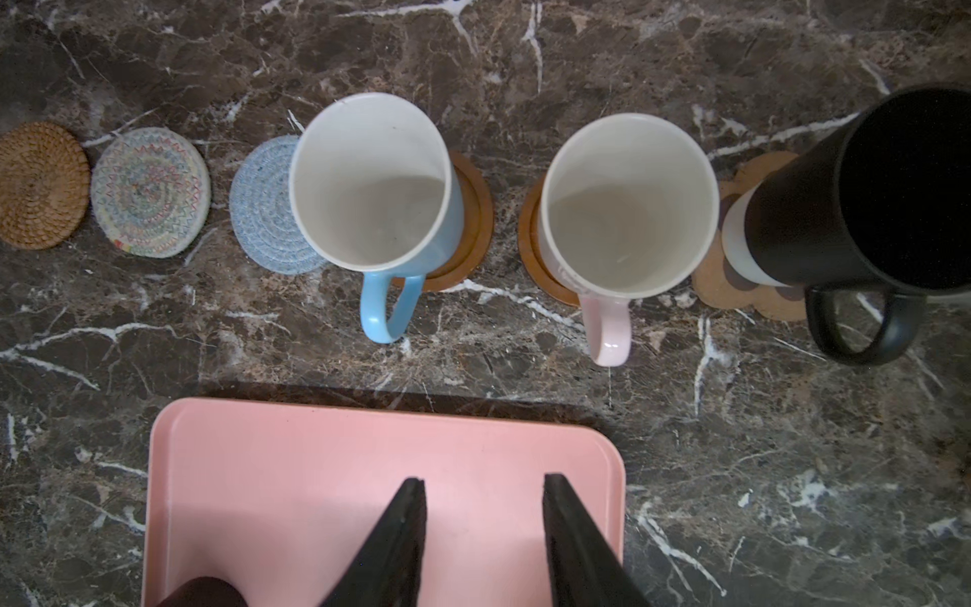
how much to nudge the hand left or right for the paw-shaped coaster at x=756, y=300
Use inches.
Best guess: 8.1 inches right.
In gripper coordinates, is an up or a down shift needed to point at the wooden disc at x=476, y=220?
In the gripper's frame, pointing straight at the wooden disc at x=476, y=220 requires the gripper to move up.
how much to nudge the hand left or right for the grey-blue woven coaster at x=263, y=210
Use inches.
Best guess: 7.2 inches left.
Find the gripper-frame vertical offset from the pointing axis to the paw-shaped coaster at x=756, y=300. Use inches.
The gripper's vertical error to the paw-shaped coaster at x=756, y=300, expressed in its own frame, is 1.0 inches down.
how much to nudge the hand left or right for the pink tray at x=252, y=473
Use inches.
Best guess: 7.6 inches left.
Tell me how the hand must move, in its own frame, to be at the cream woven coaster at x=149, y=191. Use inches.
It's 11.2 inches left, 1.4 inches up and 9.5 inches forward.
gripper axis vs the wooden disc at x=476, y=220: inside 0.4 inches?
No.
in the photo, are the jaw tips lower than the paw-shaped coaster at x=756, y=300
Yes.
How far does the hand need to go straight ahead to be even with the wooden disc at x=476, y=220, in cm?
20.2 centimeters or so.
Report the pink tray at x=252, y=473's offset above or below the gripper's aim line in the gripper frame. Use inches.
The up/down offset of the pink tray at x=252, y=473 from the tool axis, in the gripper's frame, is 6.3 inches down.
